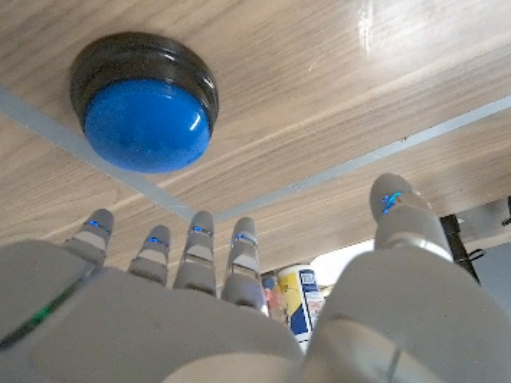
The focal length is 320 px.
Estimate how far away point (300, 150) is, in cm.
28.4
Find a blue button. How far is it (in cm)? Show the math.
Location: (147, 125)
Edge pixels: (85, 125), (207, 125)
Apparent size = 207 - 85 = 122 px
True size ≈ 6.8 cm
Depth = focal length × true size / apparent size = 320 × 6.8 / 122 = 17.8 cm
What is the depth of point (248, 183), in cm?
31.7
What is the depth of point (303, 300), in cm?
80.7
